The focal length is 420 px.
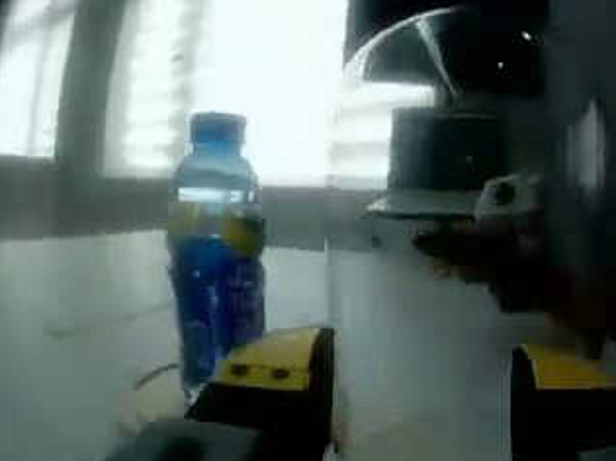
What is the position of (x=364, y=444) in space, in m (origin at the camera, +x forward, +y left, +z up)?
(0.264, -0.029, -0.153)

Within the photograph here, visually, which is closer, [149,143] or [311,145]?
[311,145]

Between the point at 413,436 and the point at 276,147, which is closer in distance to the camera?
the point at 413,436

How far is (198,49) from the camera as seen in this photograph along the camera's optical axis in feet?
5.978

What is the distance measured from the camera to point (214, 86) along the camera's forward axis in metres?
1.786

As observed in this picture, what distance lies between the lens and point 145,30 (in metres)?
1.988

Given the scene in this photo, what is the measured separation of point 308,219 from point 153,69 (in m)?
1.182

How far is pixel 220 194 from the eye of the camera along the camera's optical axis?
0.861 feet

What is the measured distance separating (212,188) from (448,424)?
236mm

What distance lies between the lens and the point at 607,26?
99.7cm

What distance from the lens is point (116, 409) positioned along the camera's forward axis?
28.6cm

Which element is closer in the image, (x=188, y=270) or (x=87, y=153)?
(x=188, y=270)

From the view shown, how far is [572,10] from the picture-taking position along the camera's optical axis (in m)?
1.057

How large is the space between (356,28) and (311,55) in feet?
2.080

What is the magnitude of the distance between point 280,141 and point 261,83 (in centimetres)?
27.7

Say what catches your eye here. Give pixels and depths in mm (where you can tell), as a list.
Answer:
- bottle [218,258]: 262 mm
- dome [468,192]

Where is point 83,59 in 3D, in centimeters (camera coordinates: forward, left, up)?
(225.2, 155.0, 97.6)

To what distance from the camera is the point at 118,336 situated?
435 millimetres
